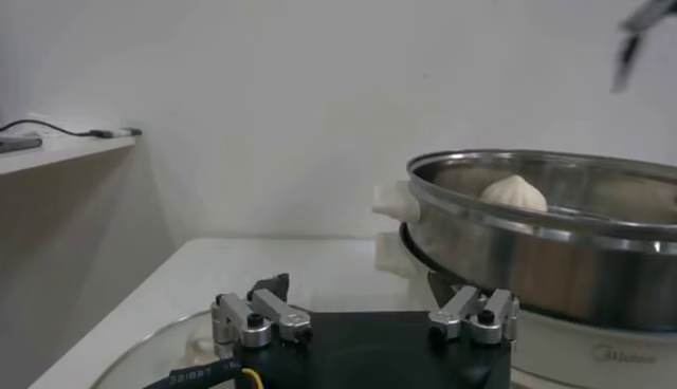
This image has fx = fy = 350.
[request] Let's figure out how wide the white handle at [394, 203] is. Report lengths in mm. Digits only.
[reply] 42
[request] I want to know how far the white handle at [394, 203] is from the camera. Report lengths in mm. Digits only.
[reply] 329
